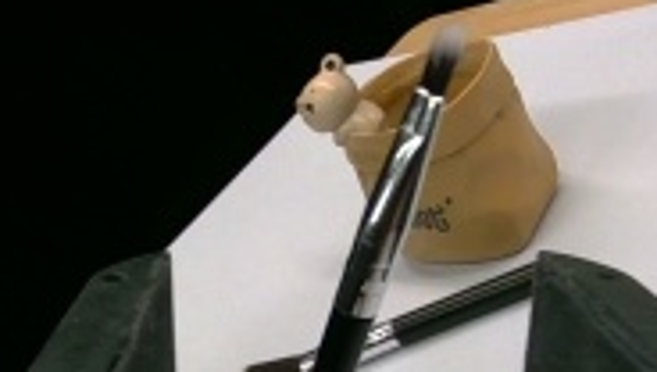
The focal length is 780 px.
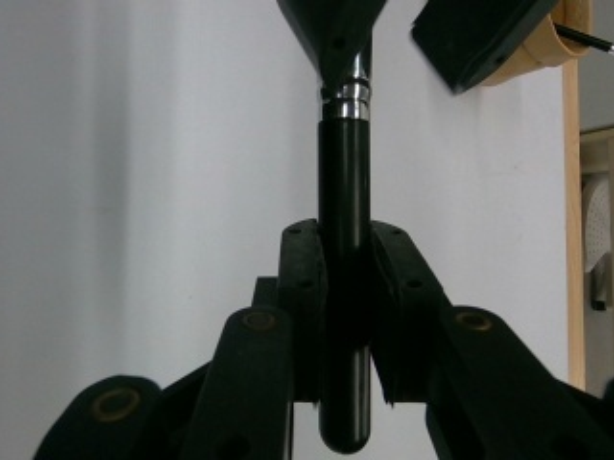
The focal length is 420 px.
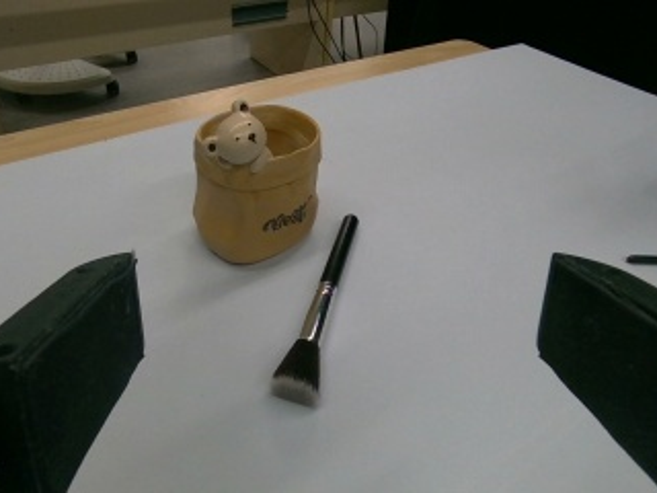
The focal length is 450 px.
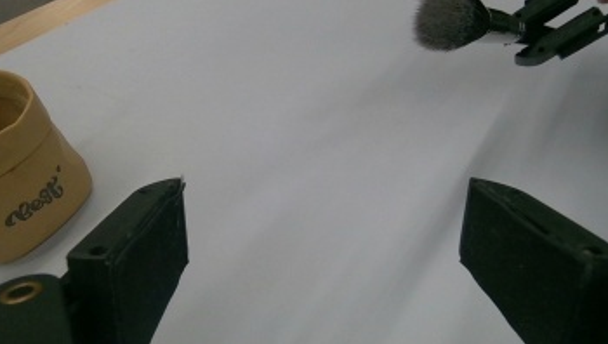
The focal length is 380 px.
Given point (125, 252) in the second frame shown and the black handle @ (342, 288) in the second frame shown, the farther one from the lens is point (125, 252) in the second frame shown.
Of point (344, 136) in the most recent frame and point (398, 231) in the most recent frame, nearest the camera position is point (398, 231) in the most recent frame.
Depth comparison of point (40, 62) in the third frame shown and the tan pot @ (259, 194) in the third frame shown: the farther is point (40, 62) in the third frame shown.
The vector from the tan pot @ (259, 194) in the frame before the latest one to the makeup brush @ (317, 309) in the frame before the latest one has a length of 74 mm.
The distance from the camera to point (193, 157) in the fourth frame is 265 mm.
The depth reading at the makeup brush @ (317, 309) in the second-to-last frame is 258 mm.
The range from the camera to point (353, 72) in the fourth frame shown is 330 mm.
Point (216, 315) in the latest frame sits 197 mm from the camera.
